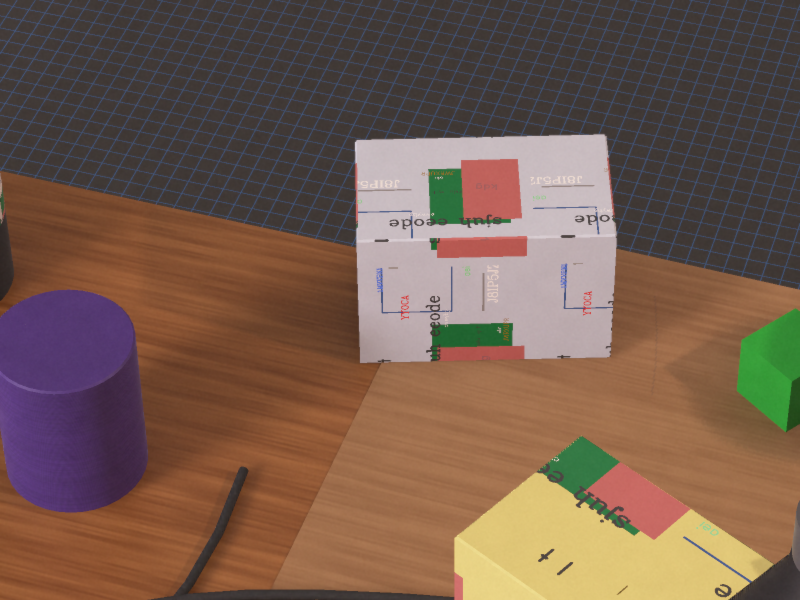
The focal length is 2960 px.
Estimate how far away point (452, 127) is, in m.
2.683
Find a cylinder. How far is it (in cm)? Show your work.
Pixel: (71, 401)
Opposite edges: (58, 290), (81, 511)
Size in pixels = sqrt((81 - 58)^2 + (511 - 290)^2) = 222 px
True size: about 9.5 cm
Distance from the camera = focal length * true size / size in pixels = 2960 * 9.5 / 222 = 126.7 cm
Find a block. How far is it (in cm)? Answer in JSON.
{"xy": [773, 370], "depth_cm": 127.0}
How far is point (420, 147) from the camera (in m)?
1.307
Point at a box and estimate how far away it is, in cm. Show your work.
Pixel: (484, 248)
Opposite edges: (357, 251), (615, 245)
Size in pixels = sqrt((615 - 357)^2 + (251 - 245)^2) = 258 px
True size: about 11.1 cm
Distance from the camera = focal length * true size / size in pixels = 2960 * 11.1 / 258 = 127.3 cm
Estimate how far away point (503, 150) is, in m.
1.305
